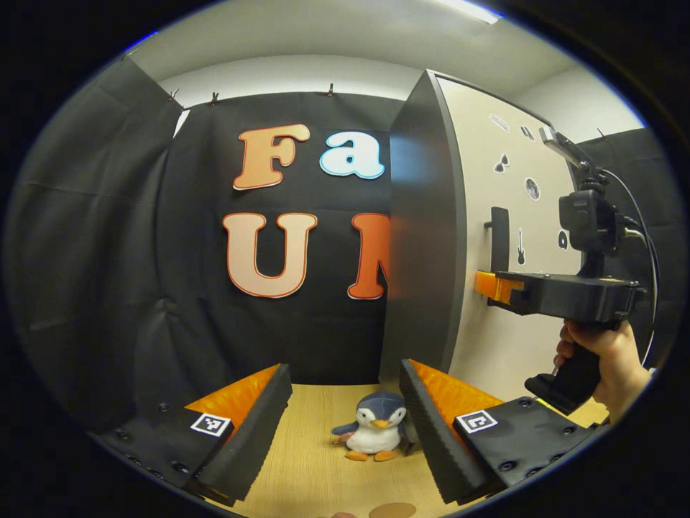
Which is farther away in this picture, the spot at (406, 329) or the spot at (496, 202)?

That would be the spot at (406, 329).

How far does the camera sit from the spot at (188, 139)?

Roughly 64.7 cm.

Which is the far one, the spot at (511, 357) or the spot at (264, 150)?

The farther one is the spot at (264, 150).

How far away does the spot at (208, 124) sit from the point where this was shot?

It's 68.0 cm away.

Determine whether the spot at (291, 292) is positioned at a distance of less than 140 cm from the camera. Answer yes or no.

Yes.

